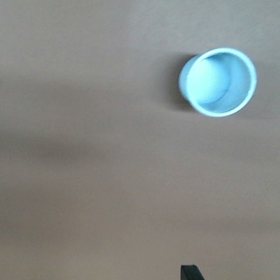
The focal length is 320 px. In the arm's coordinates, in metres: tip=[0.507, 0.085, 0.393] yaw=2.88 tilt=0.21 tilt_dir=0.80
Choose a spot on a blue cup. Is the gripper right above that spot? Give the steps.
Blue cup: at (218, 81)
Going straight down, the gripper lands at: (124, 122)
Offset right in the picture ≈ 0.150 m
Offset up in the picture ≈ 0.069 m
Picture right, in the arm's axes = (cos(yaw), sin(yaw)) = (cos(2.88), sin(2.88)) = (-0.966, 0.259)
Picture up, in the arm's axes = (-sin(yaw), cos(yaw)) = (-0.259, -0.966)
Move = offset right * picture right + offset up * picture up = 0.150 * (-0.966, 0.259) + 0.069 * (-0.259, -0.966) = (-0.163, -0.028) m
New position = tip + move = (0.507, 0.085) + (-0.163, -0.028) = (0.344, 0.057) m
Length of the move = sqrt((-0.163)^2 + (-0.028)^2) = 0.165 m
Lined up (within 0.02 m)? 0.165 >= 0.02, so no
